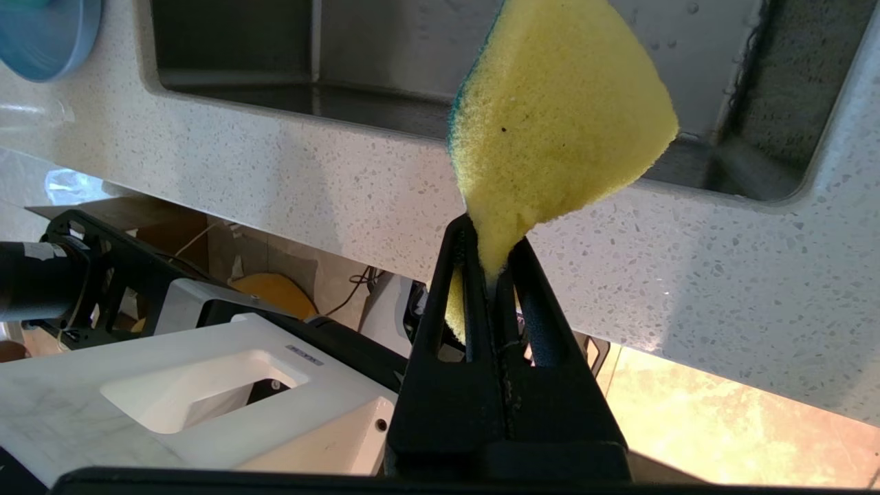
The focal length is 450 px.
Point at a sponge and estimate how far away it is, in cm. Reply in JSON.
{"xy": [564, 122], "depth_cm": 9.9}
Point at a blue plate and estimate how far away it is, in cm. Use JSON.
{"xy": [50, 31], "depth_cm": 45.8}
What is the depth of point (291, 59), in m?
0.56
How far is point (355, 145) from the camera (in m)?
0.34
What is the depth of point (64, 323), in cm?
53.0
